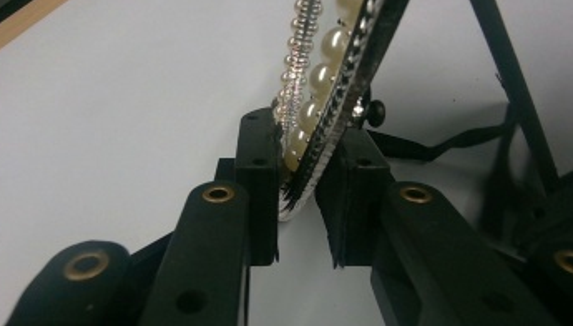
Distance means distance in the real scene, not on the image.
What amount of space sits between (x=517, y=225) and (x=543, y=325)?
9.7 centimetres

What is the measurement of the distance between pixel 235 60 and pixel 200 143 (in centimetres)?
6.6

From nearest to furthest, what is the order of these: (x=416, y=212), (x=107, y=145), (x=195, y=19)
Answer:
(x=416, y=212) → (x=107, y=145) → (x=195, y=19)

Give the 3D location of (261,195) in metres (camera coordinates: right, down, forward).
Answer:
(-0.006, 0.008, 0.084)

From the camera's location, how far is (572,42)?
0.613ft

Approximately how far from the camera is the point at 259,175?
8.3cm

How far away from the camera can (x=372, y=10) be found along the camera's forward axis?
61 millimetres

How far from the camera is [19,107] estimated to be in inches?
9.04

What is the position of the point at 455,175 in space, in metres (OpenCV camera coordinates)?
(0.071, 0.005, 0.153)

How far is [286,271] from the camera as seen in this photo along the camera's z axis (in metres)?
0.140

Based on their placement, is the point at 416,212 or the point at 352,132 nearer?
the point at 416,212

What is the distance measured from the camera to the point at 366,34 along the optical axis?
0.063 metres

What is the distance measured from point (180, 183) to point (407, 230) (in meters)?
0.128

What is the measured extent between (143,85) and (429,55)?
0.170 meters

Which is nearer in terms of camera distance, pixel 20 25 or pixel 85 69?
pixel 85 69

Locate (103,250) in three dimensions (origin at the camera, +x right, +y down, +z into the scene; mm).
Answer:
(-32, 16, 63)

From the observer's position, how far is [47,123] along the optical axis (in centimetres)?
21.5

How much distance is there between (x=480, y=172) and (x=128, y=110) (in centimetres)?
18.7

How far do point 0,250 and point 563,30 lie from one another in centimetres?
30.4

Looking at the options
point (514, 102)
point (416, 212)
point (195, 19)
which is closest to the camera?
point (416, 212)

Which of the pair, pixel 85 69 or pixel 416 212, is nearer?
pixel 416 212

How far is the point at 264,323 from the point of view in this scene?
130 millimetres

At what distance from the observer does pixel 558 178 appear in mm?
143
